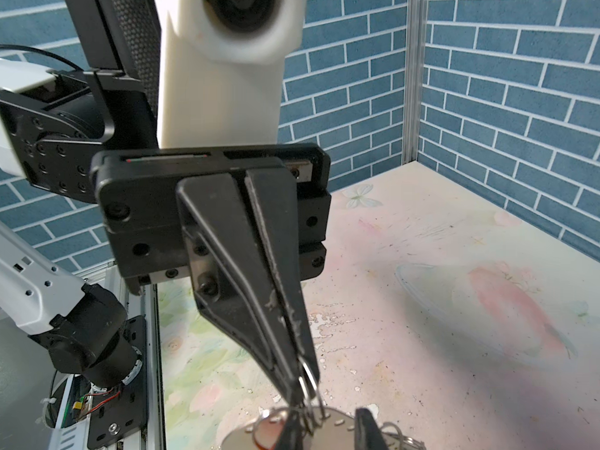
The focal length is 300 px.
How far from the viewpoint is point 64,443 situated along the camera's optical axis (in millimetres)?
405

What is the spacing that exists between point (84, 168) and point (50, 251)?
2.032ft

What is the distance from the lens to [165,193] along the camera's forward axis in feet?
0.362

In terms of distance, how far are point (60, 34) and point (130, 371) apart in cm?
49.6

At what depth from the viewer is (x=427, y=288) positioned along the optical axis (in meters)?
0.489

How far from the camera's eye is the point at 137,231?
11.3 cm

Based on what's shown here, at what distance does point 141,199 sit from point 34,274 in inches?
13.27

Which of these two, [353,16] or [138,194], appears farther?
[353,16]

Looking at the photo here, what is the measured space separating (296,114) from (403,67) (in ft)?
0.990

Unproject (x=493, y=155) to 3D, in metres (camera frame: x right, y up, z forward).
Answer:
(0.422, 0.139, 0.633)

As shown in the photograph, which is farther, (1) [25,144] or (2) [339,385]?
(2) [339,385]

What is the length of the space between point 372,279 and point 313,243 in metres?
0.400

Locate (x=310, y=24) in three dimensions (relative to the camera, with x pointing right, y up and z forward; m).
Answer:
(0.027, 0.378, 0.651)

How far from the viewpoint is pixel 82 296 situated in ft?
1.262

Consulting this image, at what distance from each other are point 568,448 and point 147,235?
1.471 feet

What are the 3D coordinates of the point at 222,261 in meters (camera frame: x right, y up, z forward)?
(-0.025, -0.012, 0.101)

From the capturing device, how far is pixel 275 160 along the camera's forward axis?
0.128 m

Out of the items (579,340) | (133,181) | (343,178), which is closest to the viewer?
(133,181)

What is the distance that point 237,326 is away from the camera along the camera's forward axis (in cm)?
12.1

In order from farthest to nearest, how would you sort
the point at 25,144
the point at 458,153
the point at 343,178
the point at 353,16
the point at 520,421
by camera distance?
the point at 343,178, the point at 458,153, the point at 353,16, the point at 520,421, the point at 25,144

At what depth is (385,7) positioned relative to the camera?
2.268 feet

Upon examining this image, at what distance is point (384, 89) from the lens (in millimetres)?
778

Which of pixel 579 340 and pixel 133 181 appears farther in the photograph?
pixel 579 340
